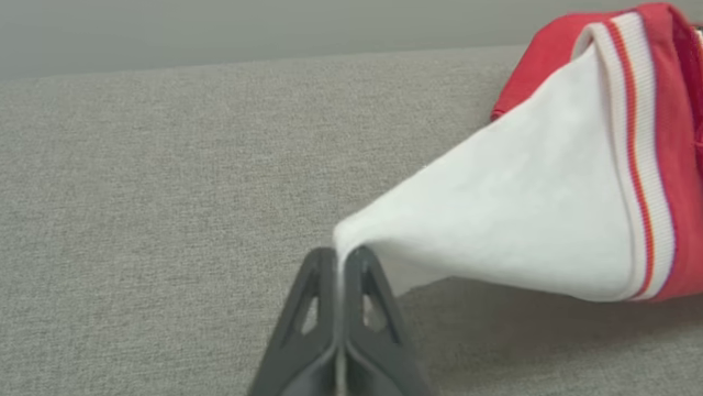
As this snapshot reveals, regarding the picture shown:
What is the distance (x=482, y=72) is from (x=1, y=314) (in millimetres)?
324

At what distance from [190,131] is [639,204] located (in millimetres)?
240

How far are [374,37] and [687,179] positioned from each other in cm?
51.2

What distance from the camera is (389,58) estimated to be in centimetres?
40.3

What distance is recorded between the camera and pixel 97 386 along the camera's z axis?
0.636 ft

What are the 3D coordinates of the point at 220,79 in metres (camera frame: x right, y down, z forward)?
(-0.091, -0.081, 0.369)

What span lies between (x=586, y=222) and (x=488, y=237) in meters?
0.036

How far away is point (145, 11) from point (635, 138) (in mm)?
561

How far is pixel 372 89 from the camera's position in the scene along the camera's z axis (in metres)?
0.358

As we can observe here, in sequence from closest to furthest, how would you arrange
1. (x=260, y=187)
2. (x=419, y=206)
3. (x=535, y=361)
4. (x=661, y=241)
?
1. (x=419, y=206)
2. (x=661, y=241)
3. (x=535, y=361)
4. (x=260, y=187)

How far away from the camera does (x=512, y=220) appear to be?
130 mm

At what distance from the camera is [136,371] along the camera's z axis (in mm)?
199

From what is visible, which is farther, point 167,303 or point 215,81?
point 215,81

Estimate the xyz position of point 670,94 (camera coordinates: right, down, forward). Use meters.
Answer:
(0.090, -0.029, 0.157)

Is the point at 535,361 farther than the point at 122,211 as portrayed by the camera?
No

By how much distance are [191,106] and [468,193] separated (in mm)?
255

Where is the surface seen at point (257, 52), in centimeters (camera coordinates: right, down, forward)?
(-11.1, -17.1, 63.4)

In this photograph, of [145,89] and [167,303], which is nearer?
[167,303]

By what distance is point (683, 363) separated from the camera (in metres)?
0.214

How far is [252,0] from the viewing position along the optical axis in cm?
59.2

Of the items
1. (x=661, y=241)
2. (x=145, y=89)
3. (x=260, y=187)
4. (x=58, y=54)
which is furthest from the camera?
(x=58, y=54)

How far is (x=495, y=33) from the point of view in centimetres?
65.1

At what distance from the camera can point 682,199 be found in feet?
0.532
